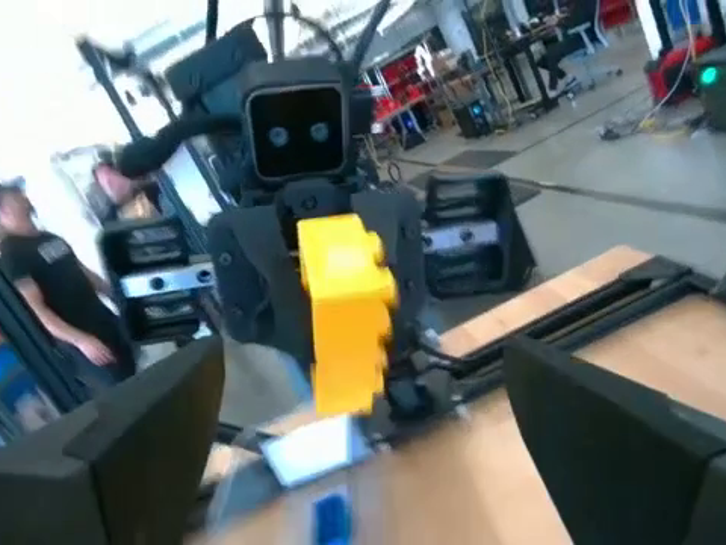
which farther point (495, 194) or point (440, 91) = Point (440, 91).
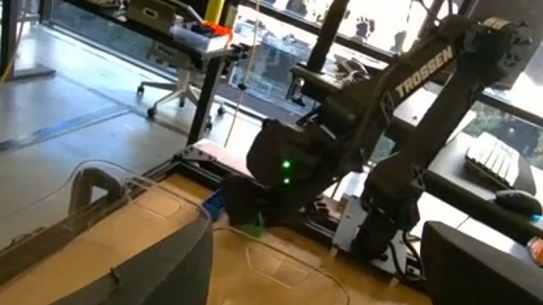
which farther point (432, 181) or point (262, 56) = Point (262, 56).
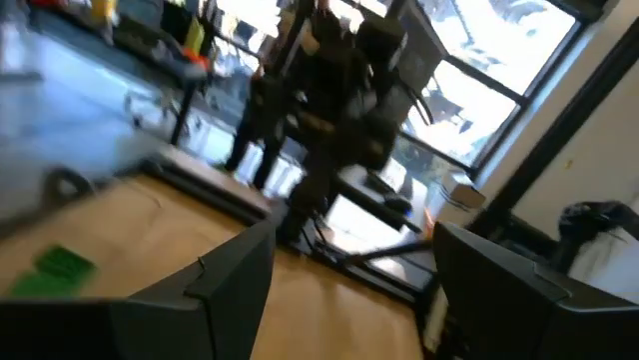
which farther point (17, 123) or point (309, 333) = Point (17, 123).
